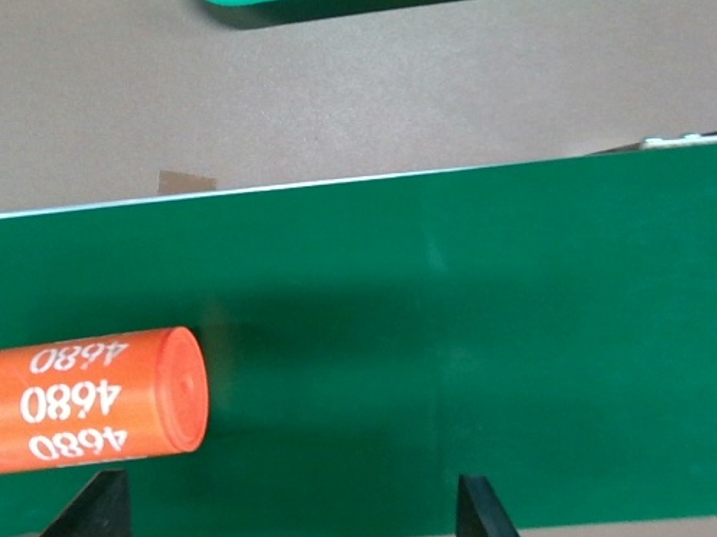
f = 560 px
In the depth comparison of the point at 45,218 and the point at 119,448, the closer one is the point at 119,448.
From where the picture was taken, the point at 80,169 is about 27.9 centimetres away.
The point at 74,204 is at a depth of 28.1 centimetres.
